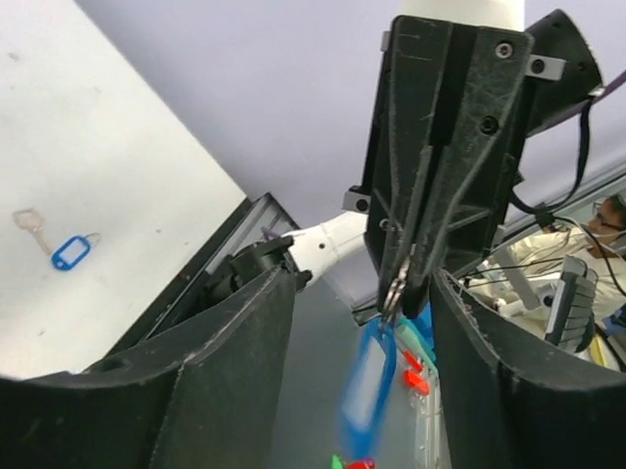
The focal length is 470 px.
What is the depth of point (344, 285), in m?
0.91
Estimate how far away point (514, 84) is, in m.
0.18
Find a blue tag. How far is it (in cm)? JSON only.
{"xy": [77, 248], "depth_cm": 48.6}
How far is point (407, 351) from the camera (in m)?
1.00
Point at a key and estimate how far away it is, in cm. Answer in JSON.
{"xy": [30, 220], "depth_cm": 46.0}
